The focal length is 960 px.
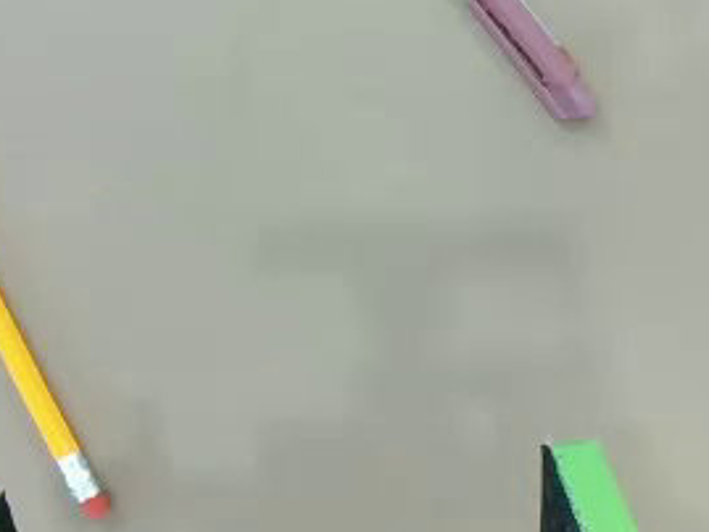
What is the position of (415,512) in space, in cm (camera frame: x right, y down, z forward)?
(1.7, 6.5, 24.6)

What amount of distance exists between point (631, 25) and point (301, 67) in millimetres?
91

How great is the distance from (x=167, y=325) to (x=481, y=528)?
0.100 metres

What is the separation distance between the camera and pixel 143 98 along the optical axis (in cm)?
25.7

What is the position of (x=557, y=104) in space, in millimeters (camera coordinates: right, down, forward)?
(54, -42, 248)

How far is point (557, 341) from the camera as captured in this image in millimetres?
246

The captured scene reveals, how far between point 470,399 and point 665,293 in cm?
5.9

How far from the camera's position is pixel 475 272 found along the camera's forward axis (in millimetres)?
249

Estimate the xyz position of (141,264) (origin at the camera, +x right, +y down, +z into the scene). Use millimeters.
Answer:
(-58, 0, 255)

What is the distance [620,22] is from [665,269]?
6.8cm

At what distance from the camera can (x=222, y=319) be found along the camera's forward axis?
25.3 centimetres

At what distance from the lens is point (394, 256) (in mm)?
250

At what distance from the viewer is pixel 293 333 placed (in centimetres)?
25.1

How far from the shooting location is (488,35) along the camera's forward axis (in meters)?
0.252

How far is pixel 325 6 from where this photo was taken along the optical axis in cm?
25.5

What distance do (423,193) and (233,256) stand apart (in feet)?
0.174

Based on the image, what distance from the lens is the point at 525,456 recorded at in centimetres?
24.5

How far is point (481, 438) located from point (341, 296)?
52 mm
